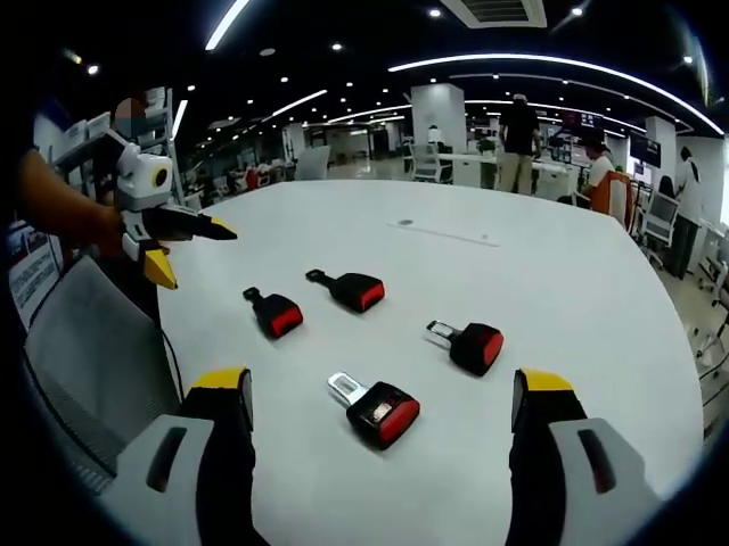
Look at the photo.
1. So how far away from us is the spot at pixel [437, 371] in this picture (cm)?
~23.8 centimetres
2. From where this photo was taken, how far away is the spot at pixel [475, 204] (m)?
~0.826 metres
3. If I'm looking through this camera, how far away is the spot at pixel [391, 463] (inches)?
~6.0 inches
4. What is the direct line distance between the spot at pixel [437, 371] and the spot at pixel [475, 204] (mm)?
~758 millimetres
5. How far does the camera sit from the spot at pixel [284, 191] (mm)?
~1433 millimetres
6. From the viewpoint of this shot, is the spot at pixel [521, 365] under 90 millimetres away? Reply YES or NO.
NO
